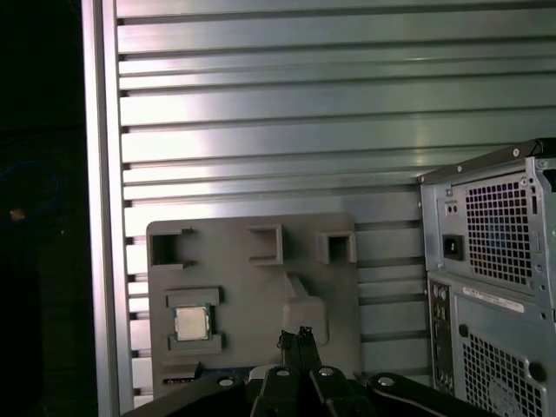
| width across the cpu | 0.035 metres |
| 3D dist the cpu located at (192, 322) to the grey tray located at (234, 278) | 0.061 metres |
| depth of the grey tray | 0.360 metres |
